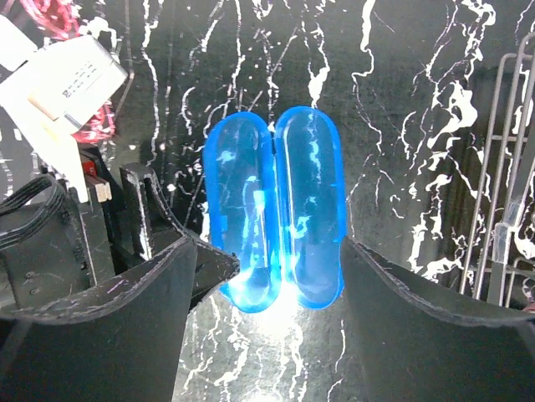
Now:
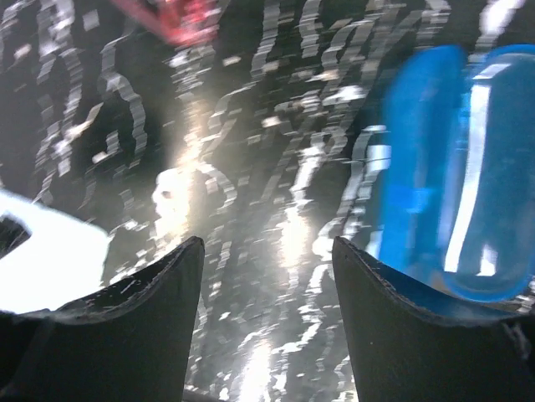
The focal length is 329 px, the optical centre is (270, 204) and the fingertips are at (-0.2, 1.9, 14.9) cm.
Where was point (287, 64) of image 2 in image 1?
[170, 145]
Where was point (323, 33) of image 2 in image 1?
[193, 118]
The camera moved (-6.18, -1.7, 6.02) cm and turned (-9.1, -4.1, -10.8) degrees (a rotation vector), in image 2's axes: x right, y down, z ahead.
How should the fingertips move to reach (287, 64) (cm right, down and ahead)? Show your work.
Same point in image 1: (170, 145)
Lens distortion: small
With the camera's turn undone = (170, 145) rotated by (9.1, 4.1, 10.8) degrees = (209, 75)
Disparity in x = 209 - 287 = -78 px
Pixels from centre = 209 - 270 = -61 px
Depth = (focal length * move right - pixels from centre * move ahead) / disparity = (329 * (-6.18) - (-61) * 6.02) / (-78) = (-2033.22 - (-367.22)) / (-78) = -1666 / (-78) = 21.4 cm
Right of the camera = (x - centre x) * depth / focal length = (287 - 270) * 21.4 / 329 = 1.1 cm
Down from the camera = (y - centre y) * depth / focal length = (64 - 204) * 21.4 / 329 = -9.1 cm
Offset = (right, down, depth) - fingertips = (1.1, -9.1, 21.4) - (-0.2, 1.9, 14.9) = (1.3, -11.0, 6.5) cm
Between the fingers? no
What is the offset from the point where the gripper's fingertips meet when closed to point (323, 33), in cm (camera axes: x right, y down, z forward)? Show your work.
Same point in image 1: (193, 118)
Lens distortion: small
With the camera's turn undone = (193, 118) rotated by (9.1, 4.1, 10.8) degrees = (237, 49)
Disparity in x = 237 - 323 = -86 px
Pixels from centre = 237 - 270 = -33 px
Depth = (focal length * move right - pixels from centre * move ahead) / disparity = (329 * (-6.18) - (-33) * 6.02) / (-86) = (-2033.22 - (-198.66)) / (-86) = -1834.56 / (-86) = 21.3 cm
Right of the camera = (x - centre x) * depth / focal length = (323 - 270) * 21.3 / 329 = 3.4 cm
Down from the camera = (y - centre y) * depth / focal length = (33 - 204) * 21.3 / 329 = -11.1 cm
Offset = (right, down, depth) - fingertips = (3.4, -11.1, 21.3) - (-0.2, 1.9, 14.9) = (3.6, -13.0, 6.4) cm
Between the fingers? no
